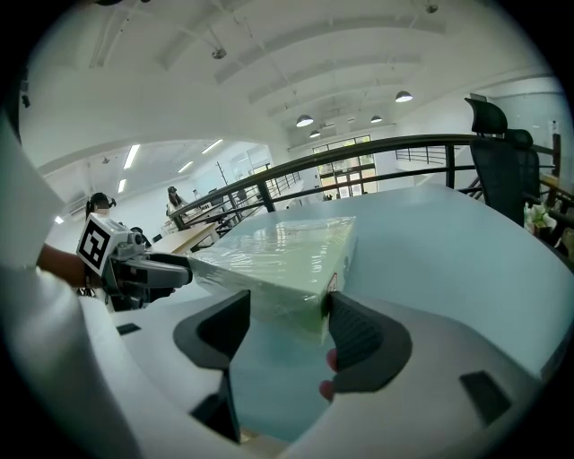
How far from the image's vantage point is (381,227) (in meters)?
0.378

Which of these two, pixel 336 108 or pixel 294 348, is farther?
pixel 336 108

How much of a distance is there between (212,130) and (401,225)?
137.70 inches

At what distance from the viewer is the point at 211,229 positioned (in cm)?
119.4

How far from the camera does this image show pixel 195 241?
1.013m

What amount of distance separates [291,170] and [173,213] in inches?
68.11

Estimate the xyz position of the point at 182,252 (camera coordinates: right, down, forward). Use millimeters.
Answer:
(-807, 211, 885)

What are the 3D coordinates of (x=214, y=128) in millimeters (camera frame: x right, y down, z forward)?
(-1597, -2161, 2415)

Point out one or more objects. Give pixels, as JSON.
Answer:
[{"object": "box", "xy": [278, 255]}]

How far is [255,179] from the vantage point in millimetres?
1009

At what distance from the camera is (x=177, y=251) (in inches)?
33.20

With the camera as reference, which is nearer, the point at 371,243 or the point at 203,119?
the point at 371,243

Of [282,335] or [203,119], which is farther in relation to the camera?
[203,119]

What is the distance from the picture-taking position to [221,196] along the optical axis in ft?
3.952

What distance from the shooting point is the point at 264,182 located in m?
1.025

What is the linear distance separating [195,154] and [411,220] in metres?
7.006

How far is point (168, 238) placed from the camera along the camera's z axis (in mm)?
1412

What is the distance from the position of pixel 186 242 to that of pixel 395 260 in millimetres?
1261
